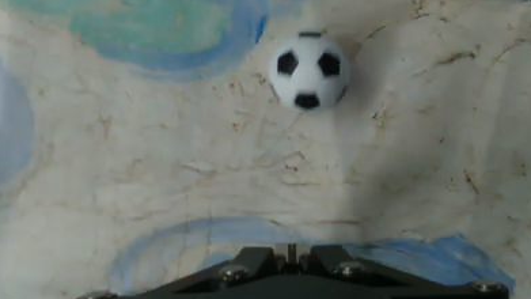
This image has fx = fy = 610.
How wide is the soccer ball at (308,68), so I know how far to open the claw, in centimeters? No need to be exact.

3 centimeters or so.

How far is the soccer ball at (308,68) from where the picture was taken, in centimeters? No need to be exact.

About 25 centimeters.

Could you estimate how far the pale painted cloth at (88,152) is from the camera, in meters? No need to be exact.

Approximately 0.29 meters.

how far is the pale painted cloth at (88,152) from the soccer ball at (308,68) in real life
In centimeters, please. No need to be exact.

About 12 centimeters.

